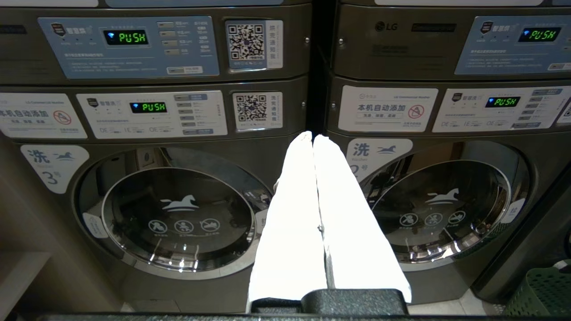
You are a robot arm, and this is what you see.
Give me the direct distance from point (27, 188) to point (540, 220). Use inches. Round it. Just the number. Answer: 58
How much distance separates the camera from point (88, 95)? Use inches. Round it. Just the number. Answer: 22
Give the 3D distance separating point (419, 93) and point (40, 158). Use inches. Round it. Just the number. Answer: 34
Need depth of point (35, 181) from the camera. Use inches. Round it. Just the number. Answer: 29
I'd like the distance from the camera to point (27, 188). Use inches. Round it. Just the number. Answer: 29
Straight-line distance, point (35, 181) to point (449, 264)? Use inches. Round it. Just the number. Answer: 50
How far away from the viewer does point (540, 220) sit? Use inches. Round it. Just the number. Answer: 36
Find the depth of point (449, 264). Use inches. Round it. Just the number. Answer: 40
